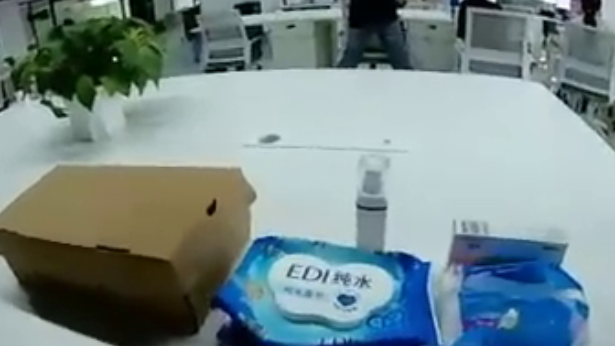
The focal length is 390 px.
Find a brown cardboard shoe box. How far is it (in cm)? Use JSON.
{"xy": [118, 253], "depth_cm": 29.5}
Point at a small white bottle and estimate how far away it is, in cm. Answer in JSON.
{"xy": [370, 189], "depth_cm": 33.6}
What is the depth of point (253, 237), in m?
0.455
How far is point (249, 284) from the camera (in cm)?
33.1
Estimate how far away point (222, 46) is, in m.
3.331
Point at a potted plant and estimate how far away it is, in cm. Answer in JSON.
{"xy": [90, 63], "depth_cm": 70.1}
